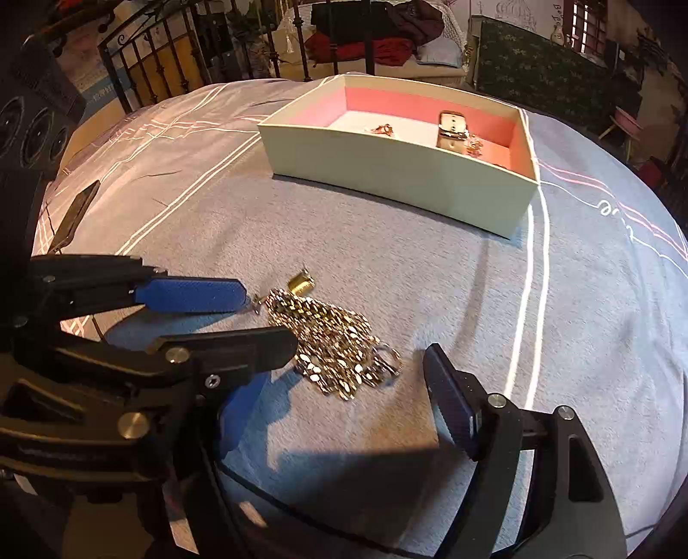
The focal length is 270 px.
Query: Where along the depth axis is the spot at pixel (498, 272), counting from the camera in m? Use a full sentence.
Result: From the viewpoint of this photo, the spot at pixel (498, 272) is 0.139 m away.
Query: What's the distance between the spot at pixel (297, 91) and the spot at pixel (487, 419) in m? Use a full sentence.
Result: The estimated distance from the spot at pixel (487, 419) to the spot at pixel (297, 91) is 0.468 m.
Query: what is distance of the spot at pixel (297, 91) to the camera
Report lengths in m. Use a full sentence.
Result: Looking through the camera, the spot at pixel (297, 91) is about 0.352 m away.
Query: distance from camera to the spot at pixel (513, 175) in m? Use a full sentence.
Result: The picture puts the spot at pixel (513, 175) at a depth of 0.117 m.
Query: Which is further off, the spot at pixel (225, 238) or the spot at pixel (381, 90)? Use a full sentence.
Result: Of the spot at pixel (225, 238) and the spot at pixel (381, 90), the more remote from the camera is the spot at pixel (381, 90).
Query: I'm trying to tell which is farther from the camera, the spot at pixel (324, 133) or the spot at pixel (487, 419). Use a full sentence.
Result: Between the spot at pixel (324, 133) and the spot at pixel (487, 419), the object deeper in the scene is the spot at pixel (324, 133).
